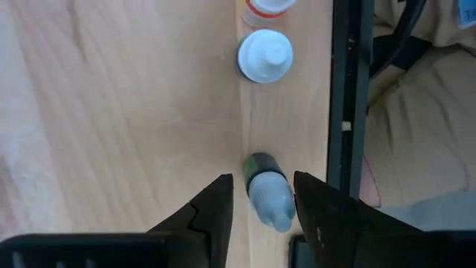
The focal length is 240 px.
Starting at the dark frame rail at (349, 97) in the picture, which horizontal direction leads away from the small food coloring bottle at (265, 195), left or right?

right

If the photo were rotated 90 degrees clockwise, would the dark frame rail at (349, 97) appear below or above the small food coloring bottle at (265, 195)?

below

